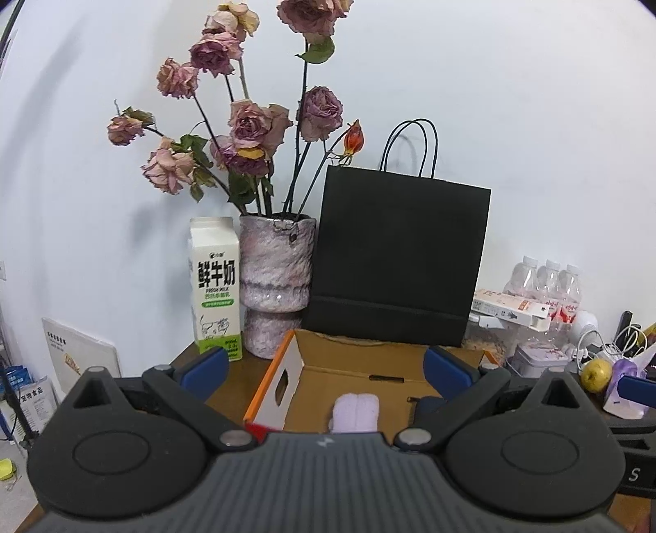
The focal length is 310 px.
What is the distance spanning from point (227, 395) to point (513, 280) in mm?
556

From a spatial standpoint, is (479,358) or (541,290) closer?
(479,358)

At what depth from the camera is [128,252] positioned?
620 millimetres

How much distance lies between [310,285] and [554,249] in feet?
1.667

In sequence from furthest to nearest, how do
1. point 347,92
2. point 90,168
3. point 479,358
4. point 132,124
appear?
point 90,168 → point 347,92 → point 479,358 → point 132,124

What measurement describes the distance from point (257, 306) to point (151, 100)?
0.530m

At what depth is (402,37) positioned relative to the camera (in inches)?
17.59

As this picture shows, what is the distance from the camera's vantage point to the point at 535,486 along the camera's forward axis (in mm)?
36

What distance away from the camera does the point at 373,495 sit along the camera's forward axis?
0.140 feet

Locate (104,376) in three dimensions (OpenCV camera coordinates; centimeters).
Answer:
(-7.1, 3.3, 7.5)

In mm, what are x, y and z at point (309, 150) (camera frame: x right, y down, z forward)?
(-31, -224, 527)

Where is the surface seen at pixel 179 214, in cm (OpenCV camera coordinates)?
(-30.9, -12.4, 58.4)

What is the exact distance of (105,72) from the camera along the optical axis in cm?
51.2

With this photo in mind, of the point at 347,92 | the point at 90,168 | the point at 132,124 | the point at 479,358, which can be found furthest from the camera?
the point at 90,168

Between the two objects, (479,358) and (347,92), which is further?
(347,92)

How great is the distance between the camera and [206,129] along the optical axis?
0.532 meters

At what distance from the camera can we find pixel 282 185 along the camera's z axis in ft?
1.805

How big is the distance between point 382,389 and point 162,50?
2.774ft

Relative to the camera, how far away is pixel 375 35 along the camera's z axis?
17.82 inches

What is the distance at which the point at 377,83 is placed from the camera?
48.1 centimetres

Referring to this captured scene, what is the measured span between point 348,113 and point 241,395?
50.1 cm

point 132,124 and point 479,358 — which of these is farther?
point 479,358

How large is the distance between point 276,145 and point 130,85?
53.5cm
